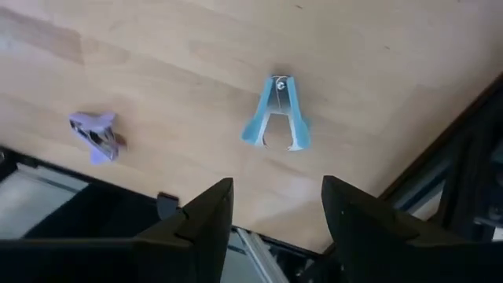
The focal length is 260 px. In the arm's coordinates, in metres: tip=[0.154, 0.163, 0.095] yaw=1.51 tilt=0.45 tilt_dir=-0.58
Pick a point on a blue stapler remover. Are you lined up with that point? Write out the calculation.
Blue stapler remover: at (295, 107)
Where the gripper would land: (300, 76)
Offset right in the picture ~ 0.000 m
Offset up in the picture ~ -0.013 m
Picture right, in the arm's axes = (cos(yaw), sin(yaw)) = (cos(1.51), sin(1.51)) = (0.061, 0.998)
Picture up, in the arm's axes = (-sin(yaw), cos(yaw)) = (-0.998, 0.061)
Move = offset right * picture right + offset up * picture up = 0.000 * (0.061, 0.998) + (-0.013) * (-0.998, 0.061) = (0.013, -0.001) m
Goal = tip + move = (0.154, 0.163) + (0.013, -0.001) = (0.167, 0.162) m
Length of the move = sqrt(0.013**2 + (-0.001)**2) = 0.013 m
Lined up (within 0.02 m)? 0.013 < 0.02, so yes
